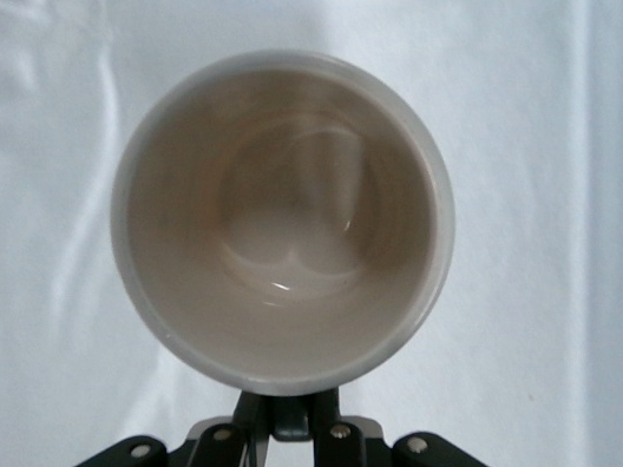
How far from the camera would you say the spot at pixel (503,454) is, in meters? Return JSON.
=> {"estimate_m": 0.320}
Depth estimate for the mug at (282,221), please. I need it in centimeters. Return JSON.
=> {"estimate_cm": 20.3}
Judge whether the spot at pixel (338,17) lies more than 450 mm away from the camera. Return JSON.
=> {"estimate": false}
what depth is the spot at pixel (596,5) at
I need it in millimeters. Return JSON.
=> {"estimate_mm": 283}
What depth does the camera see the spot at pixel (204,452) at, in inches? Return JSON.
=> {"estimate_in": 4.4}
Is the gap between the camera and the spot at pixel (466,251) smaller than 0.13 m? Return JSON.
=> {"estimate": false}
